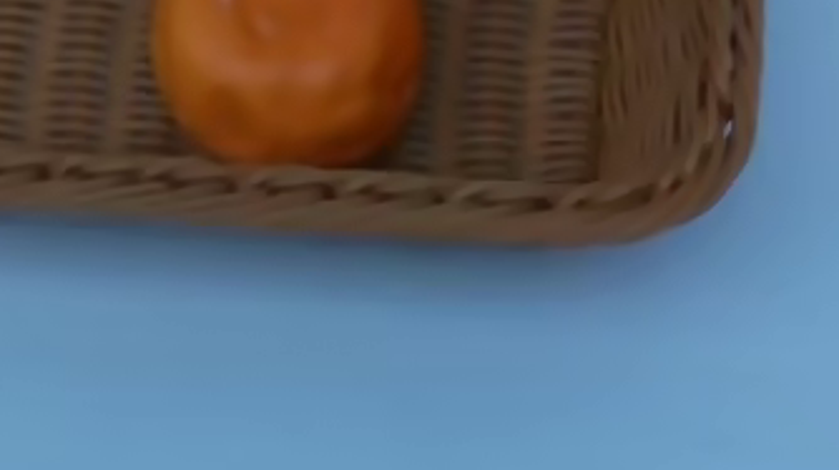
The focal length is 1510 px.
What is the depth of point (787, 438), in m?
0.417
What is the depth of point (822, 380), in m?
0.422
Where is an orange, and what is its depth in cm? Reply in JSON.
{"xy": [285, 8], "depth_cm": 39.8}
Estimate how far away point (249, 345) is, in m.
0.439
